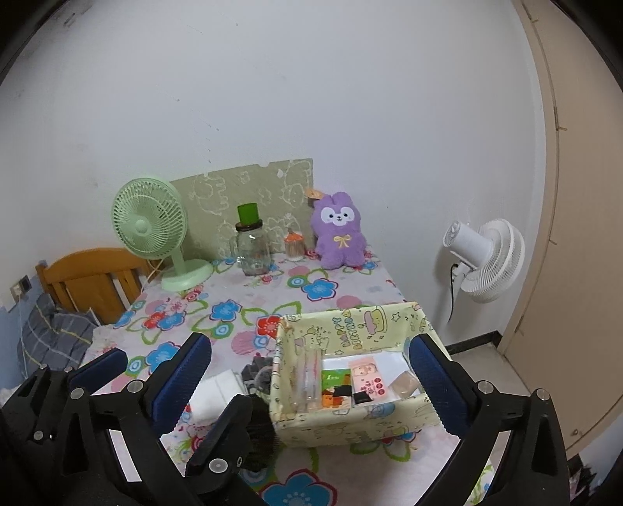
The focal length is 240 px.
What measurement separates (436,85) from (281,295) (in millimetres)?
810

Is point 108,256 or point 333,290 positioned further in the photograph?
point 108,256

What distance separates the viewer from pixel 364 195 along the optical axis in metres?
0.700

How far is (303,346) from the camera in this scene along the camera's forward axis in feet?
1.086

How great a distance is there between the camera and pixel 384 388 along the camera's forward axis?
0.887 ft

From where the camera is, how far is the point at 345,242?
610mm

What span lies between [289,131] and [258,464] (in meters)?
0.729

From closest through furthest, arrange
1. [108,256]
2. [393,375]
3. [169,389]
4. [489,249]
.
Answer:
[169,389]
[393,375]
[489,249]
[108,256]

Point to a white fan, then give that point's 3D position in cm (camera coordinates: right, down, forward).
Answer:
[487,265], at (54.3, -0.5, 58.7)

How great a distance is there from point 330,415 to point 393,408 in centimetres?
5.7

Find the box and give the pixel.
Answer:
[343, 422]

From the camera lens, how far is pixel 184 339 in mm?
421

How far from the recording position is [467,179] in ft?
2.234

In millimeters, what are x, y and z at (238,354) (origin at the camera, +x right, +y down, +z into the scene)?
(-122, 153, 385)

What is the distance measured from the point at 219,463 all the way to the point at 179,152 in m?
0.772

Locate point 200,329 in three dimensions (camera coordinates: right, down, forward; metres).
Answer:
(-0.225, 0.130, 0.448)

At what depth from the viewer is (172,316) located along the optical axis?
1.620ft

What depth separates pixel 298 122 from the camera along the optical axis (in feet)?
1.941

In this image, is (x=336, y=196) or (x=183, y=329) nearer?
(x=183, y=329)
